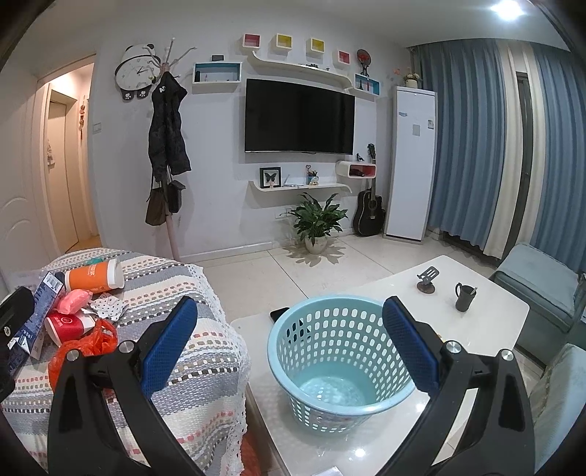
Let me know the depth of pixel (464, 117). The camera is 169.2cm from pixel (464, 117).
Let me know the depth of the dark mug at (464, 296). The camera is 68.9cm from the dark mug at (464, 296).
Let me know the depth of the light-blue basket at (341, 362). The camera is 49.3cm from the light-blue basket at (341, 362).
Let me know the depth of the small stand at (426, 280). The camera is 84.9cm from the small stand at (426, 280).
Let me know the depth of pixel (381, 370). The camera is 41.0cm from pixel (381, 370).
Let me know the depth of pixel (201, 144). The camera is 155.4cm from pixel (201, 144).
